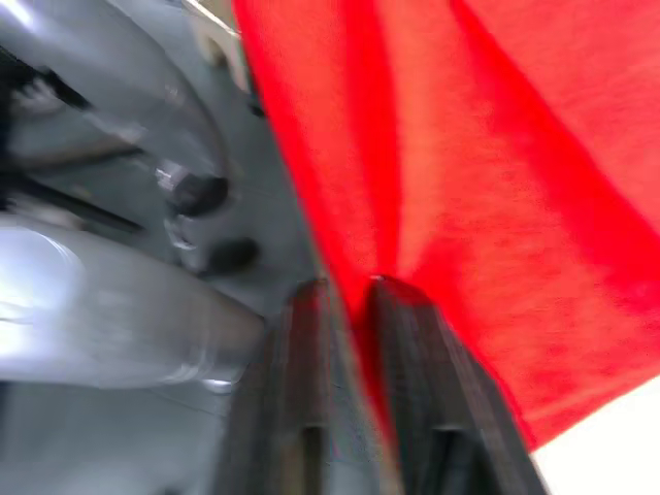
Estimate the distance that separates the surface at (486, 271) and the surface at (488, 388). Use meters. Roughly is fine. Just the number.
0.04
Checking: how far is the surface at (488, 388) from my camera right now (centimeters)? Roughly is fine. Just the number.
7
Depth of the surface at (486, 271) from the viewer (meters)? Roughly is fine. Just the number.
0.10
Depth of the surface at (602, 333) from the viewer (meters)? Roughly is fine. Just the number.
0.10
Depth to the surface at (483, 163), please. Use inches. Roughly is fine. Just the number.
4
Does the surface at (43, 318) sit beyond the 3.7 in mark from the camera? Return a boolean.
true
